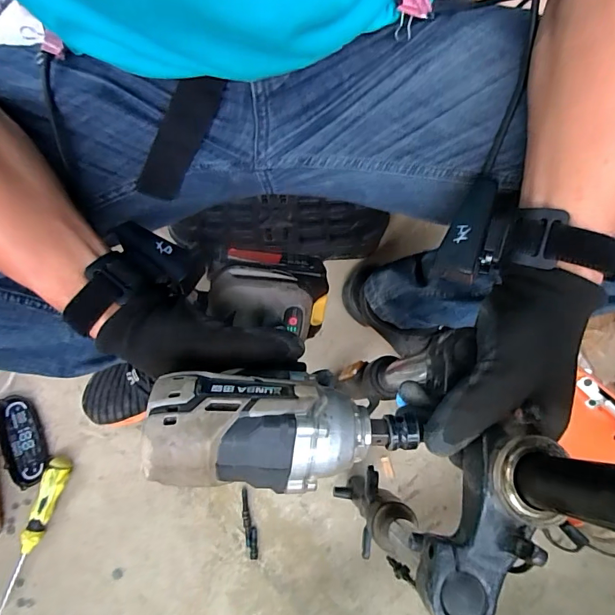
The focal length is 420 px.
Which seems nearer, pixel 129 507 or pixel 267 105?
pixel 267 105

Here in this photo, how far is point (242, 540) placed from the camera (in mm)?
576

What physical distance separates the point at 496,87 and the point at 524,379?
21.2cm

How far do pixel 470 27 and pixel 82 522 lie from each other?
28.38 inches

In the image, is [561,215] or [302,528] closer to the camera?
[561,215]

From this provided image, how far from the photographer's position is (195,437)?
216 mm

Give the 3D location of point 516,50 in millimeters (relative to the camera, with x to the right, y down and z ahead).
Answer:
(147, -181, 302)

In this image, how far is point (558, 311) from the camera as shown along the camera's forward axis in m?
0.247

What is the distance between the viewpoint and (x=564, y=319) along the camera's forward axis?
248 millimetres

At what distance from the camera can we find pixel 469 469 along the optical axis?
25.7 centimetres

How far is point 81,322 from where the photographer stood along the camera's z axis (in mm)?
279

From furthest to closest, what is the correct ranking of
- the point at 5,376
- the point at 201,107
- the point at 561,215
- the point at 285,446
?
the point at 5,376, the point at 201,107, the point at 561,215, the point at 285,446

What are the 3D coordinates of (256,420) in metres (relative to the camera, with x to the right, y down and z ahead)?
(-0.027, 0.061, 0.227)

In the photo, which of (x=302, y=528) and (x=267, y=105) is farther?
(x=302, y=528)

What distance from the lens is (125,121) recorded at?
1.092 ft

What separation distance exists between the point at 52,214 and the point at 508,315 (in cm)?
29.8

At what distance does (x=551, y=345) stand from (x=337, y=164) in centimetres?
22.1

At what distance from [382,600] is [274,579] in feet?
0.491

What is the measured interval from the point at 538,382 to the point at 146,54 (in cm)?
31.0

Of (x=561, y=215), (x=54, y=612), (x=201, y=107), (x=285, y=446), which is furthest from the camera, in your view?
(x=54, y=612)

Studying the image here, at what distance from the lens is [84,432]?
2.034ft

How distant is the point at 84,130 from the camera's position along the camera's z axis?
0.333 meters

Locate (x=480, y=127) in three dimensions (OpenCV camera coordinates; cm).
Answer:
(12.9, -13.4, 31.8)
